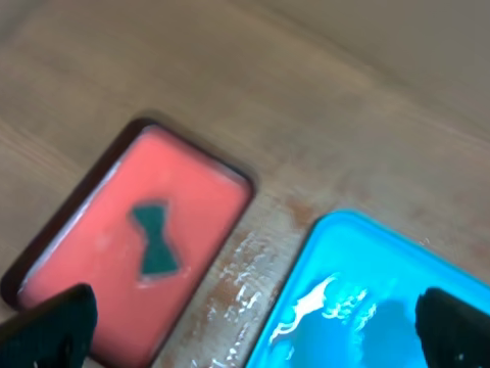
- What planar nudge makes the fingers point straight at the light blue plate seen at (341, 322)? A rough figure will do. Write numbers in words.
- one hundred seven millimetres to the right; two hundred sixty-seven millimetres down
- What forward distance along the gripper's pointing direction separates the fingertips from the light blue plate seen at (341, 322)? A rough figure will do. Write numbers in words.
- two hundred twenty-eight millimetres
